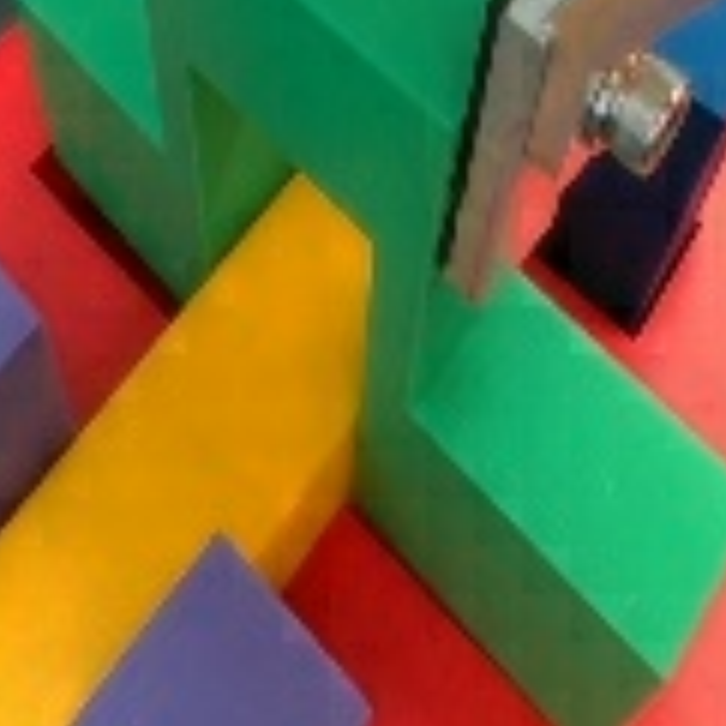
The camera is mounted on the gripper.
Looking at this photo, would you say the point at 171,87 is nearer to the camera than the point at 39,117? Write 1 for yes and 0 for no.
1

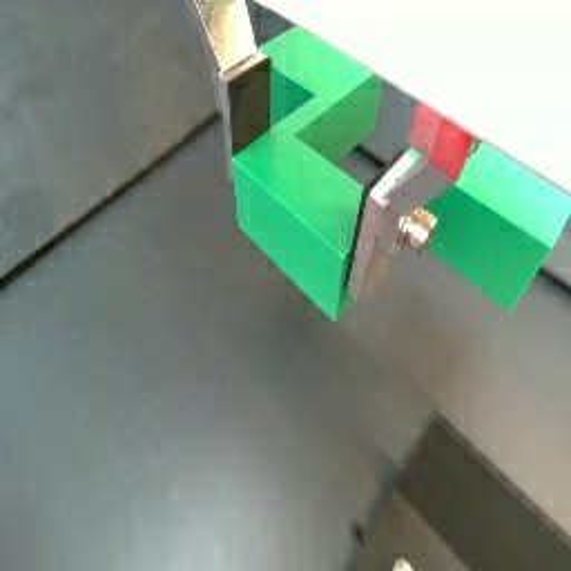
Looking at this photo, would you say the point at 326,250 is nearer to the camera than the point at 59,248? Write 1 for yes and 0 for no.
1

